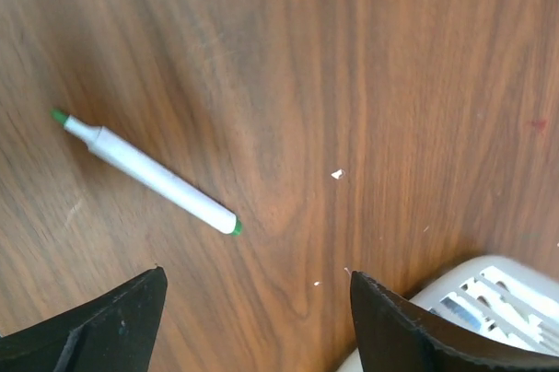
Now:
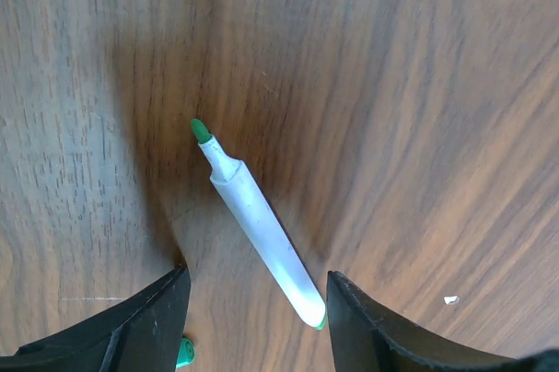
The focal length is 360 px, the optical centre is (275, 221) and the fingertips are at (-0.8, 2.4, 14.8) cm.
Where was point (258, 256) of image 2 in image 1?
[159, 195]
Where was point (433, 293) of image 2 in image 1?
[319, 174]
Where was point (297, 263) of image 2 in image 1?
[191, 189]
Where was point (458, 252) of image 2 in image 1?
[312, 132]
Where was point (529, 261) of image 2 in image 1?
[377, 117]
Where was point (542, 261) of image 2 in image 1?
[387, 113]
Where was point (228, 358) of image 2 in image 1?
[195, 294]
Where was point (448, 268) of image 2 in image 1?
[314, 149]
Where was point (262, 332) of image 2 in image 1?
[206, 261]
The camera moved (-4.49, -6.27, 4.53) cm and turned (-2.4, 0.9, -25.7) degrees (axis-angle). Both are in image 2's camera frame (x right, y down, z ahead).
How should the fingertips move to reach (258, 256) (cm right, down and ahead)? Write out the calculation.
In image 1: (159, 195)
Lens distortion: small
Without the rotation = (159, 195) rotated by (2.4, -0.9, 25.7) degrees = (179, 130)
Parallax in y = 130 - 256 = -126 px
Pixels from centre = 130 - 221 = -91 px
Depth = (focal length · move down - pixels from centre · move ahead) / parallax = (360 · (-6.27) - (-91) · 4.53) / (-126) = (-2257.2 - (-412.23)) / (-126) = -1844.97 / (-126) = 14.6 cm
Right of the camera = (x - centre x) · depth / focal length = (258 - 275) · 14.6 / 360 = -0.7 cm
Down from the camera = (y - centre y) · depth / focal length = (256 - 221) · 14.6 / 360 = 1.4 cm
Offset = (right, down, depth) - fingertips = (-0.7, 1.4, 14.6) - (-0.8, 2.4, 14.8) = (0.1, -1.0, -0.2) cm
Between the fingers? maybe
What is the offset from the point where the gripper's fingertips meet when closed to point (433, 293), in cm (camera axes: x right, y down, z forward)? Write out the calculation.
In image 1: (319, 174)
Lens distortion: small
Without the rotation = (319, 174) rotated by (2.4, -0.9, 25.7) degrees = (333, 182)
Parallax in y = 182 - 293 = -111 px
Pixels from centre = 182 - 221 = -39 px
Depth = (focal length · move down - pixels from centre · move ahead) / parallax = (360 · (-6.27) - (-39) · 4.53) / (-111) = (-2257.2 - (-176.67)) / (-111) = -2080.53 / (-111) = 18.7 cm
Right of the camera = (x - centre x) · depth / focal length = (433 - 275) · 18.7 / 360 = 8.2 cm
Down from the camera = (y - centre y) · depth / focal length = (293 - 221) · 18.7 / 360 = 3.7 cm
Offset = (right, down, depth) - fingertips = (8.2, 3.7, 18.7) - (-0.8, 2.4, 14.8) = (9.0, 1.3, 3.9) cm
Between the fingers? no
